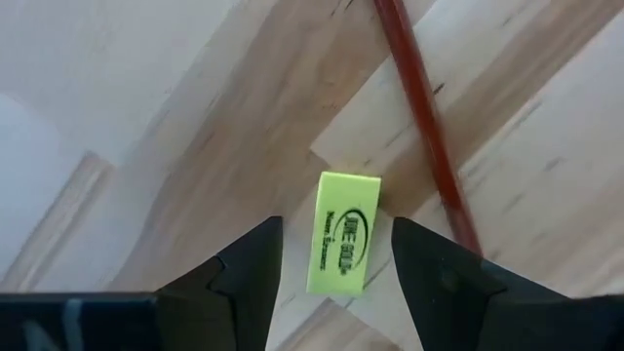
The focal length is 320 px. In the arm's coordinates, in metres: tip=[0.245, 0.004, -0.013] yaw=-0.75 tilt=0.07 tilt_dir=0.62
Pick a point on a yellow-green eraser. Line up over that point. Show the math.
Yellow-green eraser: pixel (343, 234)
Going straight down, the gripper lands at: (343, 231)
Error right in the picture ≈ 0.001 m
Error up in the picture ≈ -0.001 m
Picture right, in the arm's axes = (cos(yaw), sin(yaw)) = (cos(-0.75), sin(-0.75)) = (0.732, -0.682)
Picture up, in the arm's axes = (-sin(yaw), cos(yaw)) = (0.682, 0.732)
Move = error right · picture right + error up · picture up = 0.001 · (0.732, -0.682) + (-0.001) · (0.682, 0.732) = (0.000, -0.001) m
Target = tip + move = (0.245, 0.004) + (0.000, -0.001) = (0.245, 0.003) m
Distance to move = √(0.000² + (-0.001)²) = 0.001 m
Lined up before the move (within 0.02 m)? 0.001 < 0.02, so yes
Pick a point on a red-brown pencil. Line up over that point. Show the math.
Red-brown pencil: pixel (423, 127)
Going straight down, the gripper lands at: (343, 231)
Error right in the picture ≈ 0.027 m
Error up in the picture ≈ 0.036 m
Picture right, in the arm's axes = (cos(yaw), sin(yaw)) = (cos(-0.75), sin(-0.75)) = (0.732, -0.682)
Picture up, in the arm's axes = (-sin(yaw), cos(yaw)) = (0.682, 0.732)
Move = error right · picture right + error up · picture up = 0.027 · (0.732, -0.682) + 0.036 · (0.682, 0.732) = (0.044, 0.008) m
Target = tip + move = (0.245, 0.004) + (0.044, 0.008) = (0.289, 0.012) m
Distance to move = √(0.044² + 0.008²) = 0.045 m
Lined up before the move (within 0.02 m)? 0.045 ≥ 0.02, so no
